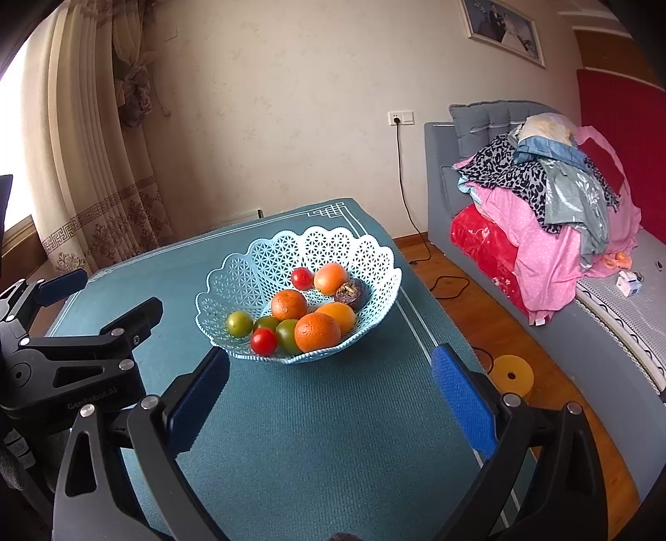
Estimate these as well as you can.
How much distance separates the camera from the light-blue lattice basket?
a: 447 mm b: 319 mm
b
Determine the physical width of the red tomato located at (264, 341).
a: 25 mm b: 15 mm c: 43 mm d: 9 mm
a
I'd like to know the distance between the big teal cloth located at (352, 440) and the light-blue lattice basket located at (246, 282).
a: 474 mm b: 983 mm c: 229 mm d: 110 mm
c
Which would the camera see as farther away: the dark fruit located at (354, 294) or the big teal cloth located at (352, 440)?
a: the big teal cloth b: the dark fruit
b
